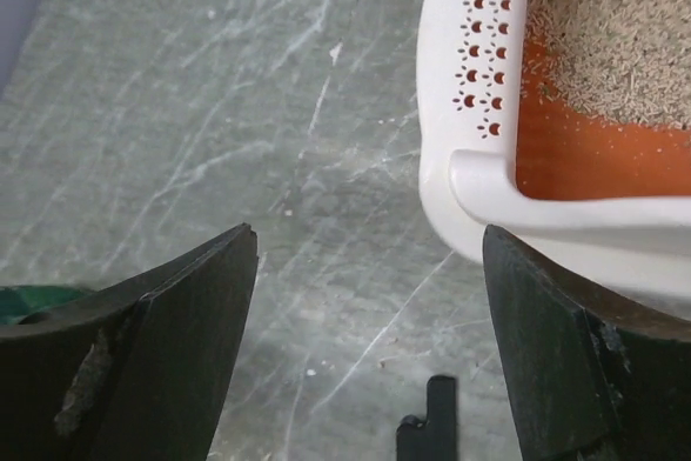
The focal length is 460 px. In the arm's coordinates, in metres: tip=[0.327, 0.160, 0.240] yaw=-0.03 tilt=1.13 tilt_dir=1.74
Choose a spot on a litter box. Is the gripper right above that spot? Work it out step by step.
Litter box: at (677, 244)
Spot straight below the gripper: (460, 252)
Error right in the picture ≈ 0.103 m
Error up in the picture ≈ 0.001 m
Picture right, in the arm's axes = (cos(yaw), sin(yaw)) = (cos(-0.03), sin(-0.03)) = (1.000, -0.030)
Picture up, in the arm's axes = (-sin(yaw), cos(yaw)) = (0.030, 1.000)
Move = error right × picture right + error up × picture up = 0.103 × (1.000, -0.030) + 0.001 × (0.030, 1.000) = (0.103, -0.002) m
Goal = tip + move = (0.327, 0.160) + (0.103, -0.002) = (0.430, 0.158) m
Length of the move = √(0.103² + (-0.002)²) = 0.103 m
Lined up (within 0.02 m)? 0.103 ≥ 0.02, so no
